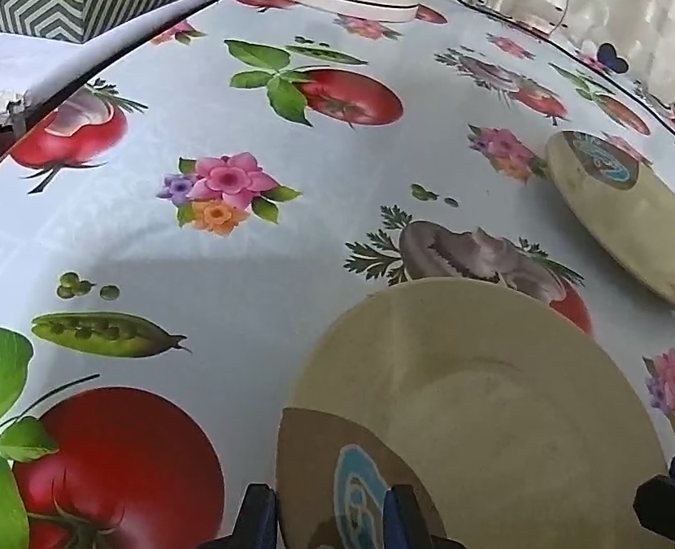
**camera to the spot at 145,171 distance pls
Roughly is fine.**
Around 21 centimeters

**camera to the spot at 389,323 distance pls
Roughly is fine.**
Around 15 centimeters

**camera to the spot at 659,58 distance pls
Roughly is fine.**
Around 50 centimeters

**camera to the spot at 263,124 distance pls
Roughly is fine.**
Around 25 centimeters

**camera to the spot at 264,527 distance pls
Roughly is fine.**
Around 9 centimeters

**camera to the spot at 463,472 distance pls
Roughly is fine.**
Around 14 centimeters

